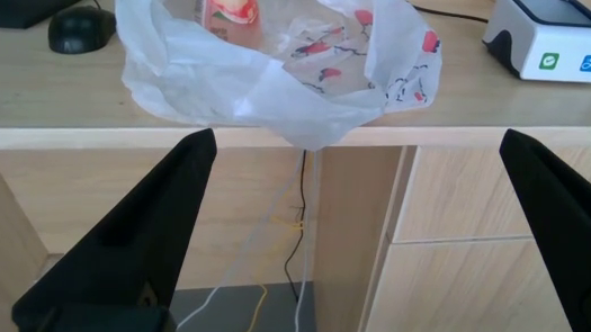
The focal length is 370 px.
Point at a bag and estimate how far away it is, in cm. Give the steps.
Location: (342, 68)
Edges: (125, 47), (440, 47)
Apparent span = 440 - 125 = 315 px
Real span ≈ 29.0 cm
Depth = focal length * real span / apparent span = 370 * 29.0 / 315 = 34.1 cm
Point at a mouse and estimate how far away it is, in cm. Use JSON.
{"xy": [82, 25], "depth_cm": 38.3}
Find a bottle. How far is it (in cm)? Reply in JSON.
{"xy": [225, 7], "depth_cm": 34.9}
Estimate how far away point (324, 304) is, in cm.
90.4
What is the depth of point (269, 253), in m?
1.136
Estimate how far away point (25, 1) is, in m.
0.459
